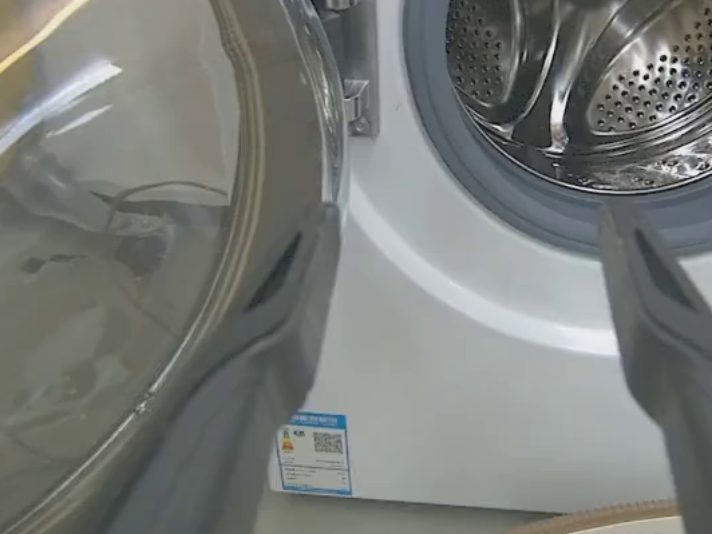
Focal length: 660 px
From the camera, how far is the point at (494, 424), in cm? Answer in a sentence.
From the lens, the point at (494, 424) is about 57.6 cm away.
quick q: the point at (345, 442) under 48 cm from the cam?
no
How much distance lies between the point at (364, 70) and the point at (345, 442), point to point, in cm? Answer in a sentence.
The direct distance between the point at (364, 70) and the point at (345, 442) works out to 34.7 cm.
